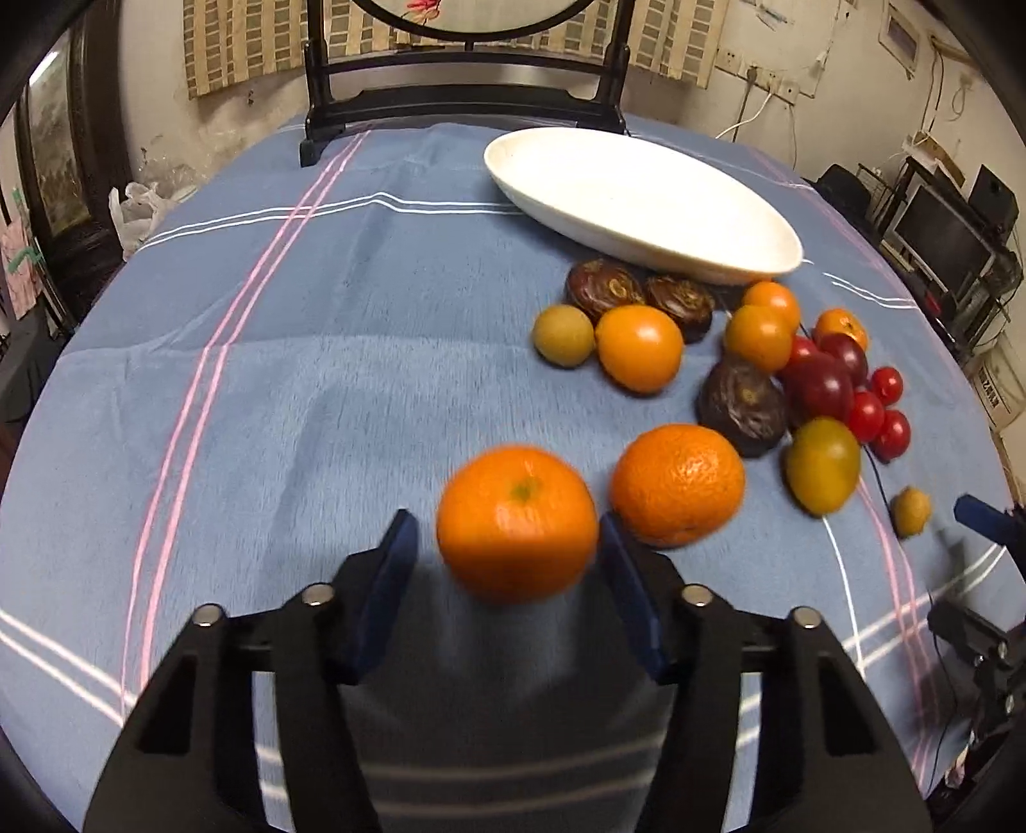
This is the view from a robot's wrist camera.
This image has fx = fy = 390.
width of the orange seen at [518, 525]: 1.7 in.
the yellow-green fruit seen at [564, 334]_width: 1.0 in.
the orange seen at [518, 525] camera range: 3.6 in.
the yellow-green fruit seen at [564, 334] observed depth: 6.1 in.
